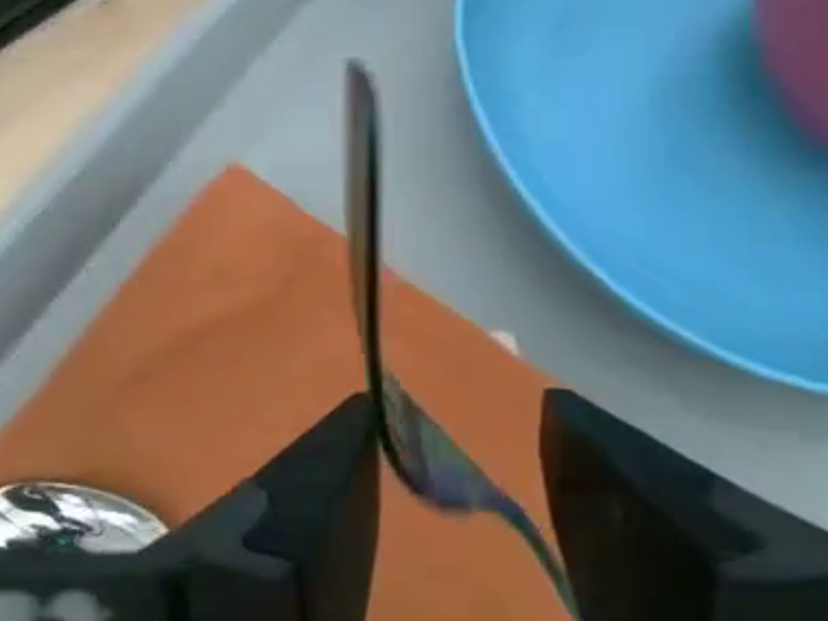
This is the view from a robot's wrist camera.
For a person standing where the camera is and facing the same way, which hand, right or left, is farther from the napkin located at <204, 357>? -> Right
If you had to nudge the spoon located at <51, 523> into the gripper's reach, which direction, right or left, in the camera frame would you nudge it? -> Right
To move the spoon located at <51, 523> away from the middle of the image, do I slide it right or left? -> Left
